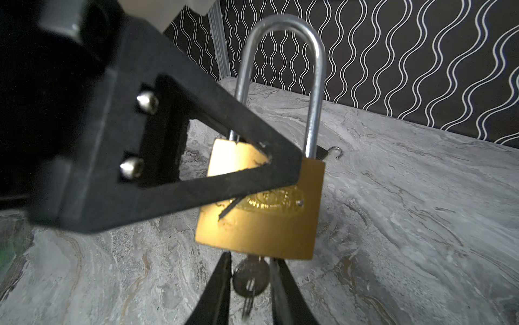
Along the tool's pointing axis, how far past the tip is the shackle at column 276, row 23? ~0.056 meters.
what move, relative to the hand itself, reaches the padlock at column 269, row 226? Right: 0.010 meters / up: 0.025 meters / back: 0.001 meters.
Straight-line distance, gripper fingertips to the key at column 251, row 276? ~0.011 meters.
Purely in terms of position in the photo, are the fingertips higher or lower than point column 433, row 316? Higher.
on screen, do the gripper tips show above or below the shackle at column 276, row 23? Below.
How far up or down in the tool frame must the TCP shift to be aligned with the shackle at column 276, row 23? Up: 0.104 meters.
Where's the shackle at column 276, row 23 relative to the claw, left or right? Right.
